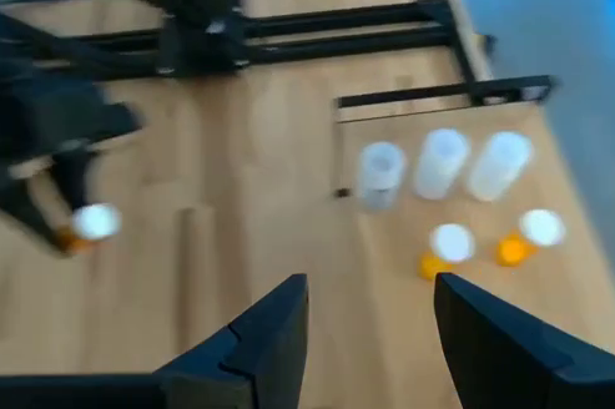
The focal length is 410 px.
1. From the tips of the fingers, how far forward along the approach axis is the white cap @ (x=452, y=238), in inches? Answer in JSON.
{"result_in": 5.9}
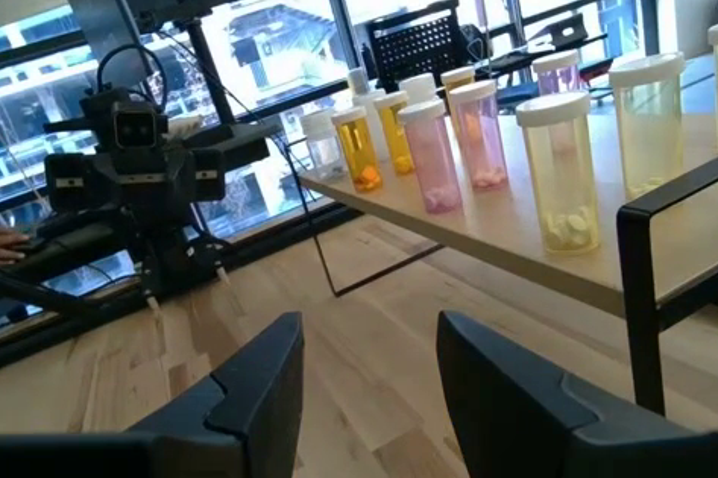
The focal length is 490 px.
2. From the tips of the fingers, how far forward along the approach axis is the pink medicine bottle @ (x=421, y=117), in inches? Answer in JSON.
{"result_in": 7.3}
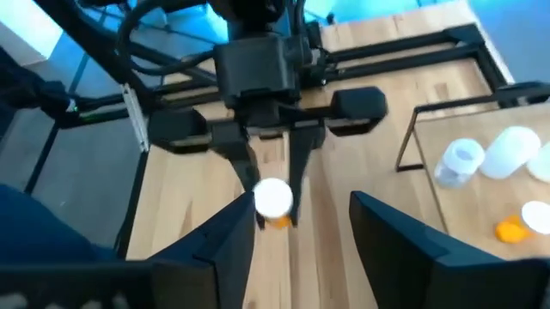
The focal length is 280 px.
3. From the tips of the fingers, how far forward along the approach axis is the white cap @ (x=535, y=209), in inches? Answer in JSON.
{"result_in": 4.3}
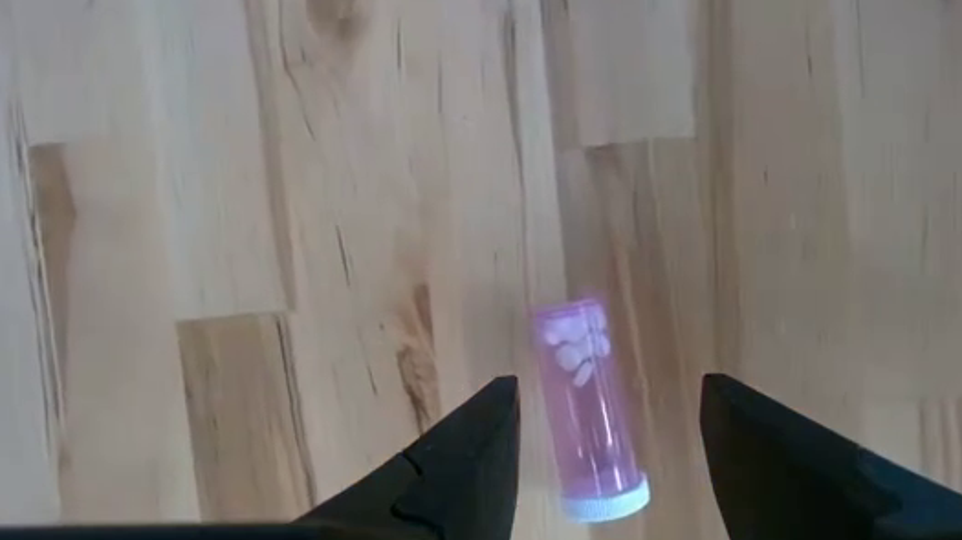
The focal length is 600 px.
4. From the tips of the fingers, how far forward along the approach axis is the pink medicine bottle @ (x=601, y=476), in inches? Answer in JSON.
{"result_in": 2.1}
